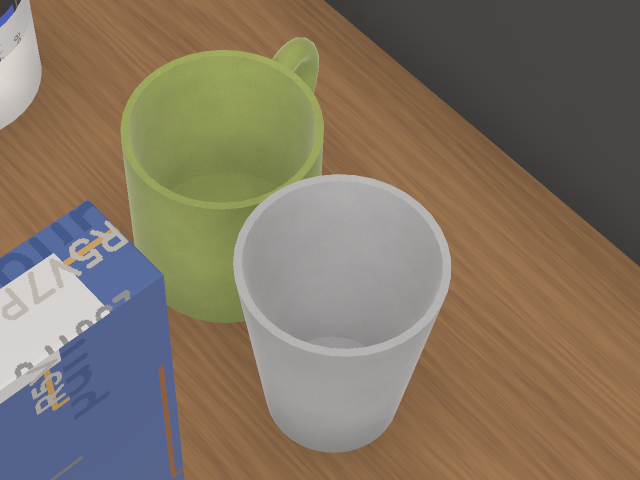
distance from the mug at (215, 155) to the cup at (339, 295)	0.09m.
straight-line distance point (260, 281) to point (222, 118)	0.10m.
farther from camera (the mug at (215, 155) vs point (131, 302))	The mug at (215, 155).
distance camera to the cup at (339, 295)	0.58m.
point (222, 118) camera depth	0.62m.
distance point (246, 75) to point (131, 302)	0.21m.
